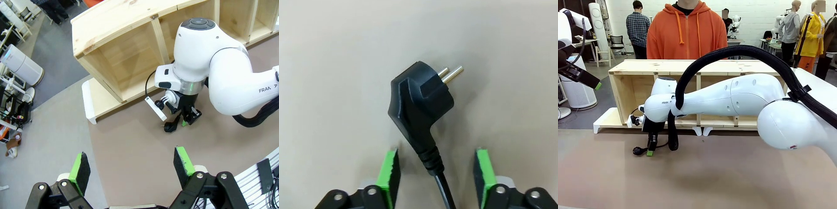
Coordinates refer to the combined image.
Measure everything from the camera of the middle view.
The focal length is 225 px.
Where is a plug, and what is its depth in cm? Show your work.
Position in the image: (419, 96)
Endpoints: (403, 134), (453, 100)
Size in pixels = √((453 − 403)² + (134 − 100)²) = 60 px
Real size ≈ 3.6 cm
Depth = focal length × real size ÷ size in pixels = 225 × 3.6 ÷ 60 = 13.5 cm
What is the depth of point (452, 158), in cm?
15.9
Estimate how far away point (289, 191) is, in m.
0.172
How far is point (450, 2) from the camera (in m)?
0.153
